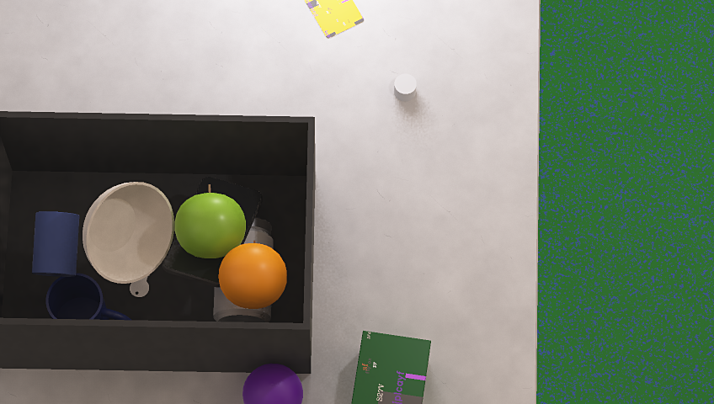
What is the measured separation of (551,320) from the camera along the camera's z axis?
364.4 centimetres

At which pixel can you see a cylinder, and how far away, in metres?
[55, 244], 2.624 metres

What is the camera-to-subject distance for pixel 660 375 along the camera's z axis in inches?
142.25

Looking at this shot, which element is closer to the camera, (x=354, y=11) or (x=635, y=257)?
(x=354, y=11)

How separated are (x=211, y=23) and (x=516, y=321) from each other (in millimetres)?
546

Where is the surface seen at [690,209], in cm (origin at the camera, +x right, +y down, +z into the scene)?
(54.2, 1.2, 371.6)

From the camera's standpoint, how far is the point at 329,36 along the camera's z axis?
2879 millimetres

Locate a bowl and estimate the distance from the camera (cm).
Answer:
(128, 231), 265.6 cm

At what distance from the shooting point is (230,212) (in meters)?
2.605

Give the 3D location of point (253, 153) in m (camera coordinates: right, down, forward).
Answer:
(-0.125, -0.058, 2.743)

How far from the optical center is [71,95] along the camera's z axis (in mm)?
2847

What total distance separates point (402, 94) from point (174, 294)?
377mm

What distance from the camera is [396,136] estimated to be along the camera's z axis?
111.49 inches

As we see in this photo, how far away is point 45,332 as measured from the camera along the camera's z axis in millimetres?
2587

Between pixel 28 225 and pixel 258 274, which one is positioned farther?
pixel 28 225

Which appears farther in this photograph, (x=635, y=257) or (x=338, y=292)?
(x=635, y=257)

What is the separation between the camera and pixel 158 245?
2.654 m

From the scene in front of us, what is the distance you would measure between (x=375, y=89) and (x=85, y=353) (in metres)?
0.504

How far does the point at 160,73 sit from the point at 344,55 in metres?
0.232
